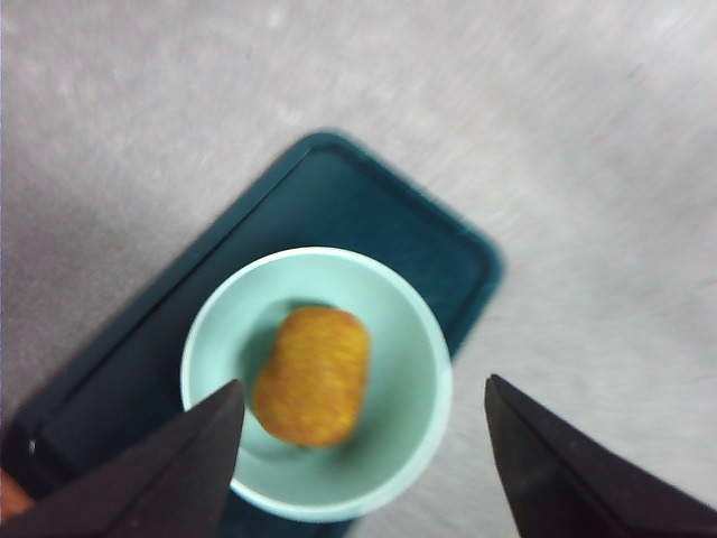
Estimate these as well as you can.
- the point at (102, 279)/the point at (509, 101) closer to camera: The point at (102, 279).
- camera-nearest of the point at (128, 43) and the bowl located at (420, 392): The bowl located at (420, 392).
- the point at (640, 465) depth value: 12.2 inches.
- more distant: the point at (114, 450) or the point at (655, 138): The point at (655, 138).
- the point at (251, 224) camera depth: 12.5 inches.
